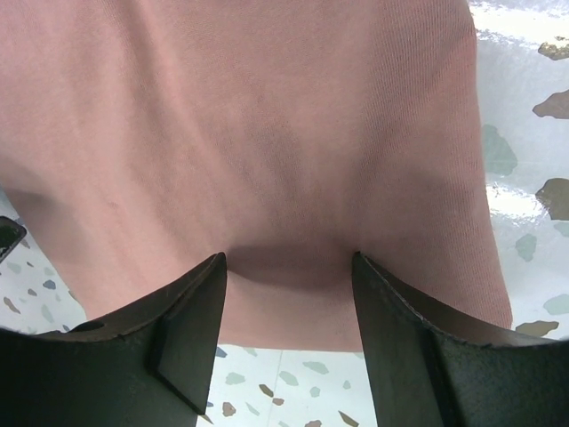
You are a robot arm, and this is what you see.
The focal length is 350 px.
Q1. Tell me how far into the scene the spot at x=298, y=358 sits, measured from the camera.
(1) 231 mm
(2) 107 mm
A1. (1)

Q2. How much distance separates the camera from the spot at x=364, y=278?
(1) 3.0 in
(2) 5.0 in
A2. (2)

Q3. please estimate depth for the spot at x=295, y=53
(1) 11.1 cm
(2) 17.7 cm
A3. (1)

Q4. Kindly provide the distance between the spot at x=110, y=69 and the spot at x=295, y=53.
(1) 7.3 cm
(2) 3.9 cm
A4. (1)

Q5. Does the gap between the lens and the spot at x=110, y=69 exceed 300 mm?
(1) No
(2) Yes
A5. (1)

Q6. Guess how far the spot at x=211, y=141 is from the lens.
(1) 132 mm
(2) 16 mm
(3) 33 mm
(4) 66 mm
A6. (1)

